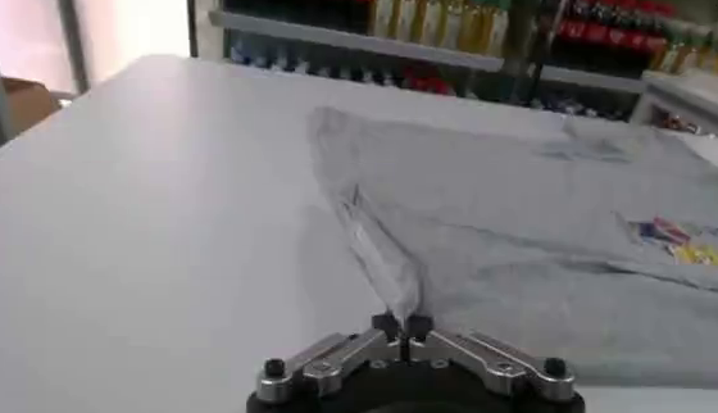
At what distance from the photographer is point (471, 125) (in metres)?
0.470

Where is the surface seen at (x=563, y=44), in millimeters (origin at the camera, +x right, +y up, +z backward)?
(644, 510, -1314)

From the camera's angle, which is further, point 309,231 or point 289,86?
point 289,86

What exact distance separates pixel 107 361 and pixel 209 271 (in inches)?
2.54

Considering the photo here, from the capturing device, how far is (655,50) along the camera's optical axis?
1289mm

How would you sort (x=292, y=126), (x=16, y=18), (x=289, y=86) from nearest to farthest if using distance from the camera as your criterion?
1. (x=292, y=126)
2. (x=289, y=86)
3. (x=16, y=18)

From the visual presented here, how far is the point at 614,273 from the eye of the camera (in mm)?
271

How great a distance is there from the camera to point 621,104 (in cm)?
145.1

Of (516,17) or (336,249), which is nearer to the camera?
(336,249)

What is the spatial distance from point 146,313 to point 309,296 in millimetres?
78

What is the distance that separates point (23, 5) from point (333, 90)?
6.260 ft

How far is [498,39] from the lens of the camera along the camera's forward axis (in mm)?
1290

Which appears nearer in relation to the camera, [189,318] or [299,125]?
[189,318]

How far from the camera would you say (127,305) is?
0.670 feet

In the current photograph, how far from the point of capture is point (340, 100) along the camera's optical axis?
1.513 ft

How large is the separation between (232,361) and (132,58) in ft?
6.693

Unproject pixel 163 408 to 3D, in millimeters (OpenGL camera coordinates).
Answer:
(-77, -80, -166)

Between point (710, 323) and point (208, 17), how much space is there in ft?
4.230

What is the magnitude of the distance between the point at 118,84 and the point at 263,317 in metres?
0.321

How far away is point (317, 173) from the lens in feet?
1.080

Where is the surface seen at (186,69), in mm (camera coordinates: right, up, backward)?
(-188, 149, -472)

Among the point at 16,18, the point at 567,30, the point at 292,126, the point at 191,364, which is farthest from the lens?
the point at 16,18

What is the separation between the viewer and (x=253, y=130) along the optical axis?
375 mm
